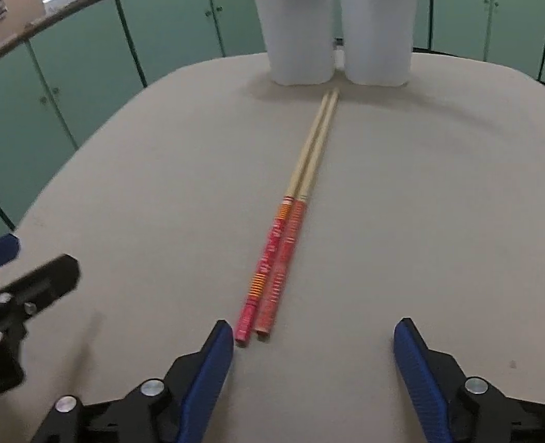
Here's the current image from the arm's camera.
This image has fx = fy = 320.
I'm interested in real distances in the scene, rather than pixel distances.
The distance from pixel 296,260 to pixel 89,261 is 5.3 inches.
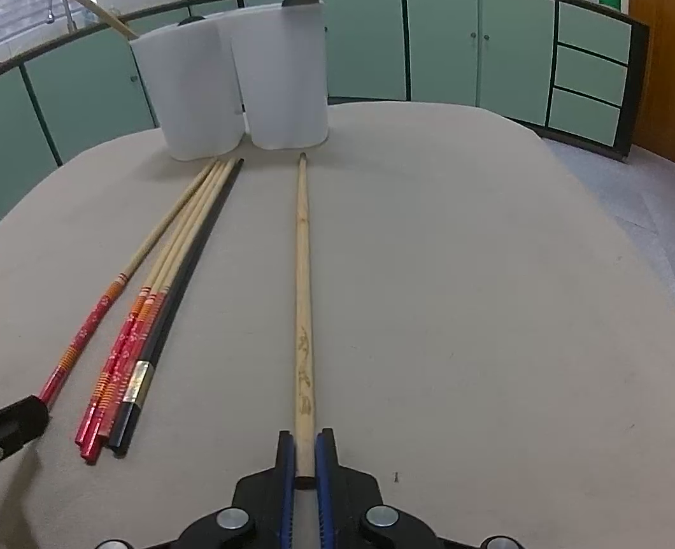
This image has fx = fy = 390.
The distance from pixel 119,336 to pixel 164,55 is 8.3 inches.
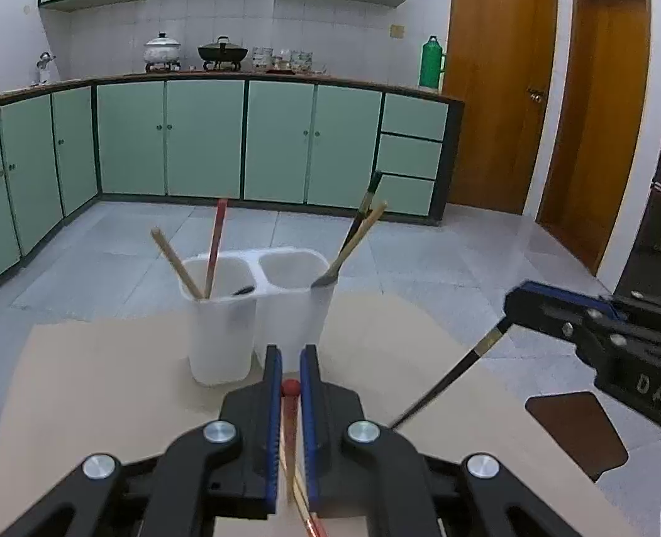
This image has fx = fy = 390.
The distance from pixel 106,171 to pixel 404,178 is 69.4 inches.
